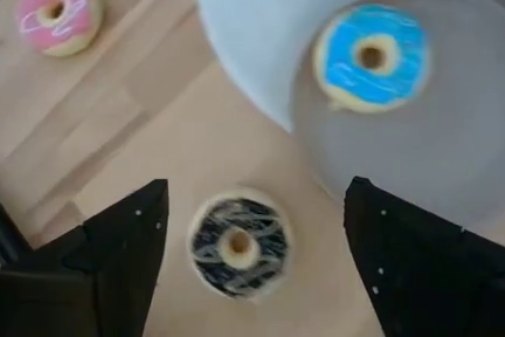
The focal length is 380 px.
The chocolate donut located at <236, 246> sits twenty centimetres from the gripper's fingertips.
